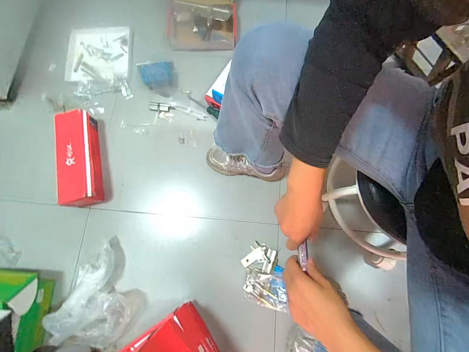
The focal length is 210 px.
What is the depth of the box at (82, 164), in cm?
66.3
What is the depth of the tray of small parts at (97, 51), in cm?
80.3
